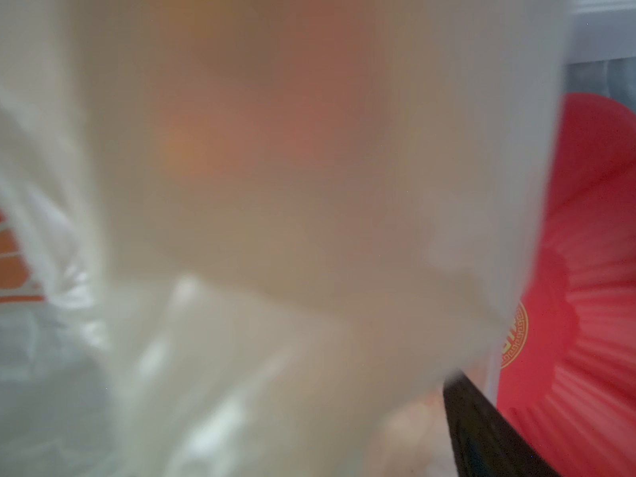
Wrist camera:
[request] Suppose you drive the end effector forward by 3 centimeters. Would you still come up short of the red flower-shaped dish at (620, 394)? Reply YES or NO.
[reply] YES
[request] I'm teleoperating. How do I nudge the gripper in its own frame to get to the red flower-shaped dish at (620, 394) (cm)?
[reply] right by 17.9 centimeters / down by 8.1 centimeters / forward by 4.8 centimeters
